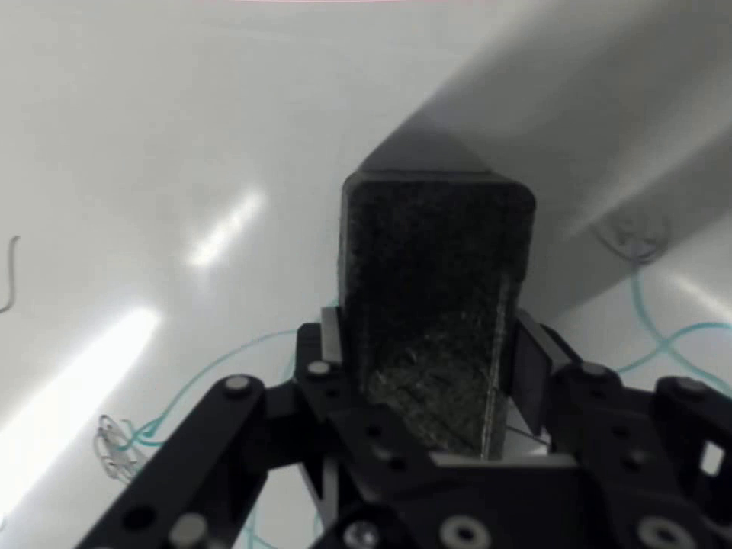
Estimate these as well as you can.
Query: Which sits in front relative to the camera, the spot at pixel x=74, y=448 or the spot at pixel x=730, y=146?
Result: spot at pixel x=730, y=146
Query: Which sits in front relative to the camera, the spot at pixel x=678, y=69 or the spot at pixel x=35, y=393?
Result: spot at pixel x=678, y=69
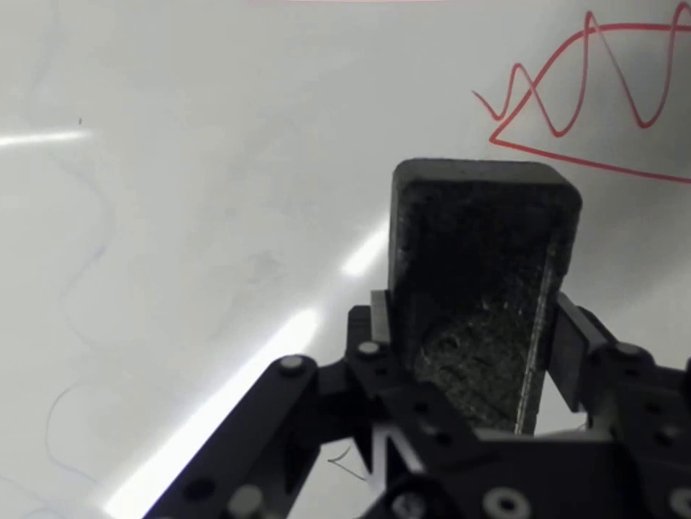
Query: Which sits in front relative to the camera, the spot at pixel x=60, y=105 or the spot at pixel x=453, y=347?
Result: spot at pixel x=453, y=347
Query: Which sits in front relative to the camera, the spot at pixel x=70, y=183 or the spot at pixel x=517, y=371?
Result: spot at pixel x=517, y=371
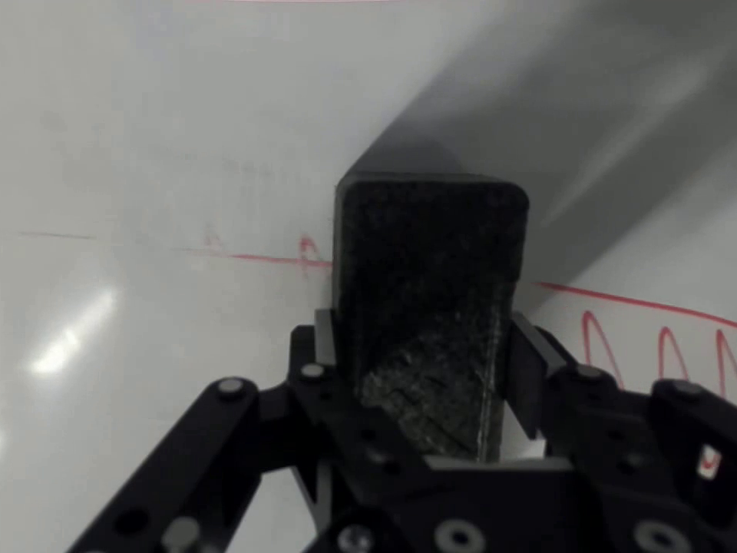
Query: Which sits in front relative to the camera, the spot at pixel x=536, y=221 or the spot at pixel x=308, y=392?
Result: spot at pixel x=308, y=392
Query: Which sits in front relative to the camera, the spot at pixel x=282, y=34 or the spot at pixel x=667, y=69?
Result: spot at pixel x=282, y=34
